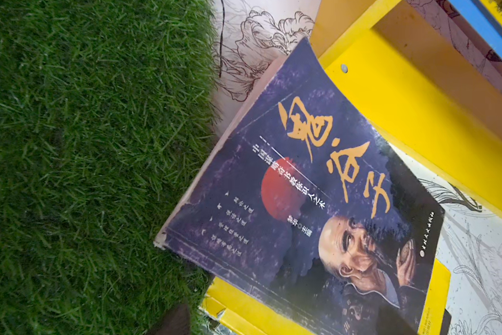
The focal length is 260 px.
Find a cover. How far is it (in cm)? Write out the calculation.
Location: (308, 217)
Edge pixels: (270, 307), (383, 138)
Span in the image = sqrt((383 - 270)^2 + (307 - 138)^2) = 203 px
Physical span: about 14.9 cm
Distance from the camera = focal length * physical span / span in the image = 260 * 14.9 / 203 = 19.1 cm
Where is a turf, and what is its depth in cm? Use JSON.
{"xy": [67, 66], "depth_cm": 15.6}
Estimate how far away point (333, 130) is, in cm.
19.7
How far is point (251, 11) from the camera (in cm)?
25.5
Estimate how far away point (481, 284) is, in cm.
34.3
